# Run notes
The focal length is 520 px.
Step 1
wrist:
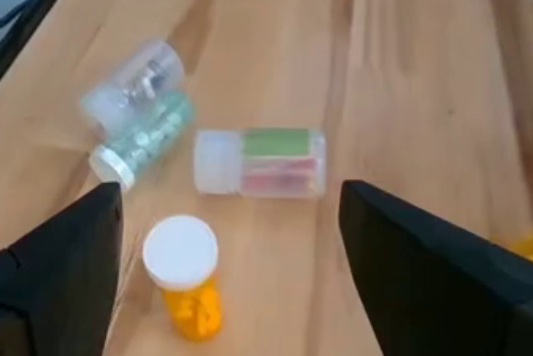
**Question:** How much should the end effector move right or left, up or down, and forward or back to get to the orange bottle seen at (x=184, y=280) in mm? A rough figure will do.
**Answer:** left: 13, down: 55, forward: 44

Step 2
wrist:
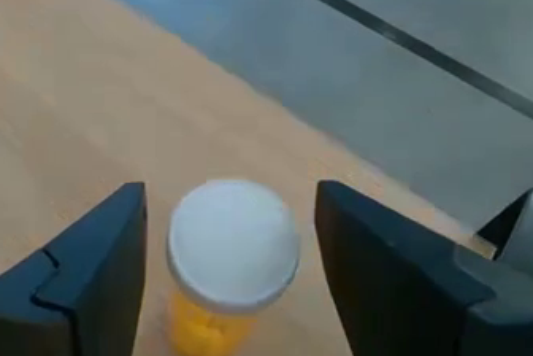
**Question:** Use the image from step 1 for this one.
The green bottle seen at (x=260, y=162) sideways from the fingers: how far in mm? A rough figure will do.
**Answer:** right: 21

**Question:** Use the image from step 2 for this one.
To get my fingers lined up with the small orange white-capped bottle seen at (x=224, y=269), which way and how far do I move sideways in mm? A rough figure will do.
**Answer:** left: 5

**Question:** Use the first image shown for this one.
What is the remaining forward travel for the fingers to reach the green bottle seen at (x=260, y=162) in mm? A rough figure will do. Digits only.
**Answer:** 121

